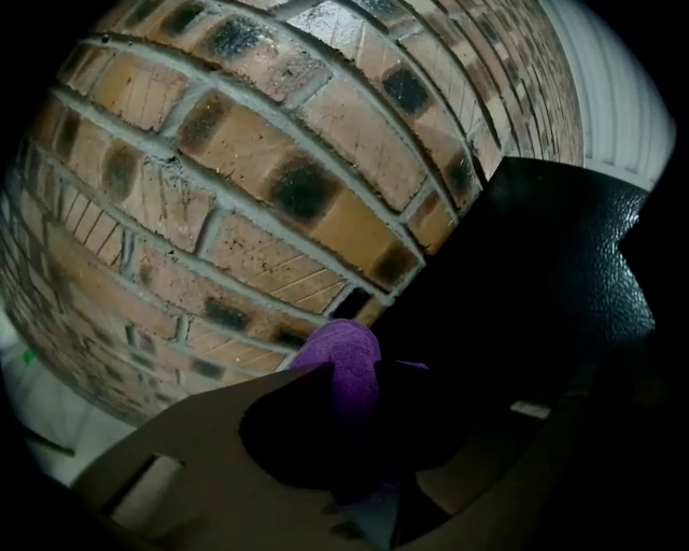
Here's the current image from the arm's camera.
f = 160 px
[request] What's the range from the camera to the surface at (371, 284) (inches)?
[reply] Roughly 6.3 inches
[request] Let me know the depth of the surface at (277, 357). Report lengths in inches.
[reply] Roughly 6.8 inches
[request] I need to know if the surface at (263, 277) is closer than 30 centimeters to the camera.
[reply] Yep
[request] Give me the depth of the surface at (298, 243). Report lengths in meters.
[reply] Roughly 0.119 meters
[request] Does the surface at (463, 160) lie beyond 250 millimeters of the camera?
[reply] Nope
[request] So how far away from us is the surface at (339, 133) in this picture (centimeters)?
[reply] Roughly 8.9 centimeters
